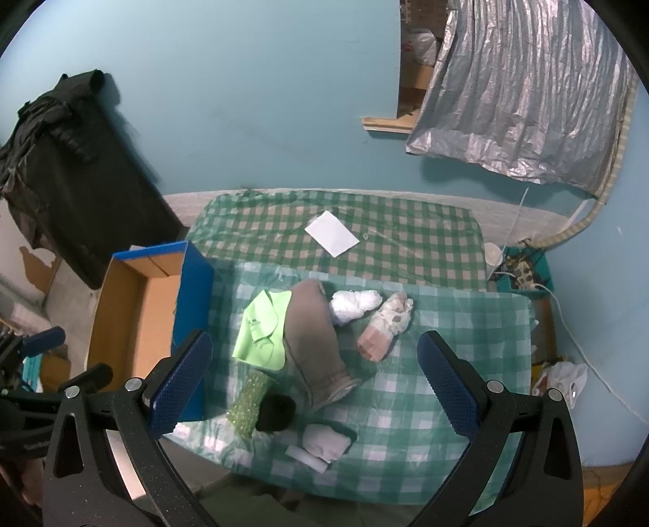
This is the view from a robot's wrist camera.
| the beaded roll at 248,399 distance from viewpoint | 33 centimeters |
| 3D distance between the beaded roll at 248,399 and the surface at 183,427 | 16 centimeters |
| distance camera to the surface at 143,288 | 50 centimeters |
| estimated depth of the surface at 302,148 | 82 centimeters |
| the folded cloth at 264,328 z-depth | 41 centimeters |
